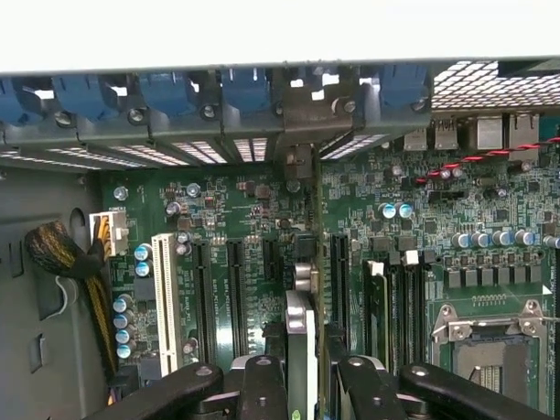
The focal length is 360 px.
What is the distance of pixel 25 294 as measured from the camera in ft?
0.49

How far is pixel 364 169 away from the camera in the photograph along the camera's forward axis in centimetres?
21.9

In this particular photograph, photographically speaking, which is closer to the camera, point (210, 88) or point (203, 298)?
point (210, 88)

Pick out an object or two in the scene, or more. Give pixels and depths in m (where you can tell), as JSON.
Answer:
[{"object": "gpu", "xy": [302, 326]}, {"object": "motherboard", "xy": [247, 211], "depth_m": 0.217}, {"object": "processor socket", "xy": [490, 344], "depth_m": 0.225}]

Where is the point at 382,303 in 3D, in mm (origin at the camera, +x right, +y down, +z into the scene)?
(58, 53, 203)

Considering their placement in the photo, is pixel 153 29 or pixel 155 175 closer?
pixel 153 29

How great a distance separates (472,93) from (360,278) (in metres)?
0.12

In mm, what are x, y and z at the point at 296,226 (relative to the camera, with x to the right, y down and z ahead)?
(10, 10, 218)

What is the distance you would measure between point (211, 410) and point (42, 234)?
0.339 feet

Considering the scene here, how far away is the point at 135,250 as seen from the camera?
0.21 m

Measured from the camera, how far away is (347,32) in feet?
0.21

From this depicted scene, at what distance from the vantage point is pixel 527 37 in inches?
2.60

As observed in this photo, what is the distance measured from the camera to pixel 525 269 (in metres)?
0.22

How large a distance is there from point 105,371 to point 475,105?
0.814 ft

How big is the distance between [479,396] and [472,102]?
0.13 meters

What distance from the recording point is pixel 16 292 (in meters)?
0.14

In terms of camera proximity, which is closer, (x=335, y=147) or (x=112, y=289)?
(x=335, y=147)

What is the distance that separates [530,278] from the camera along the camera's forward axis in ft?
0.73
